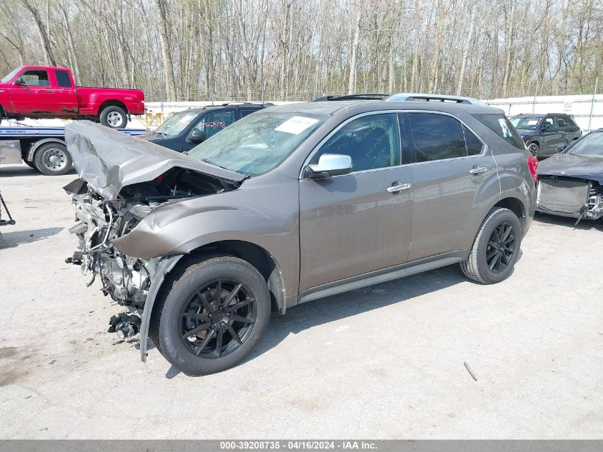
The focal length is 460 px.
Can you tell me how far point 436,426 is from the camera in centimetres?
284

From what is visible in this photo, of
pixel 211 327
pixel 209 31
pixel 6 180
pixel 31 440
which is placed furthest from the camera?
pixel 209 31

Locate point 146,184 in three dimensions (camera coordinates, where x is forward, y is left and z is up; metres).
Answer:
(3.66, 1.23, 0.33)

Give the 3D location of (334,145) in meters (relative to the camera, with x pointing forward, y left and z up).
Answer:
(3.82, -0.28, 0.67)

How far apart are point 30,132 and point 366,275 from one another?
1205 cm

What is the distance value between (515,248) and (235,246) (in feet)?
11.2

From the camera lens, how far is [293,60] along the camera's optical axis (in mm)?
32063

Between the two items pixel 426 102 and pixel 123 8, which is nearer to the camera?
pixel 426 102

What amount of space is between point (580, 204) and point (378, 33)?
28650 millimetres

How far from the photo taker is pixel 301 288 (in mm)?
3689

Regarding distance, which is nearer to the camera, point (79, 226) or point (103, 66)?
point (79, 226)

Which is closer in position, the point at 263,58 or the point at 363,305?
the point at 363,305

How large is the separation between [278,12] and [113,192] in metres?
30.3

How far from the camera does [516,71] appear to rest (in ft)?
131

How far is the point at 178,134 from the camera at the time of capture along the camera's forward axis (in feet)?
32.8

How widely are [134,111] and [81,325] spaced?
13106 millimetres

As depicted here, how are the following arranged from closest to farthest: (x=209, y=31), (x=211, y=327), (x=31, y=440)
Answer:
(x=31, y=440) → (x=211, y=327) → (x=209, y=31)

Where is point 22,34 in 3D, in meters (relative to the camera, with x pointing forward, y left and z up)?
(35.49, 21.44, 14.71)

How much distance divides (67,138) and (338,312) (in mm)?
3053

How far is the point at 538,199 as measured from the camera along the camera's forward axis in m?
8.05

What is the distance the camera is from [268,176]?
3.53 meters

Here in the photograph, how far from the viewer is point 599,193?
7.29 meters

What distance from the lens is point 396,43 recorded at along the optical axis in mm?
34214
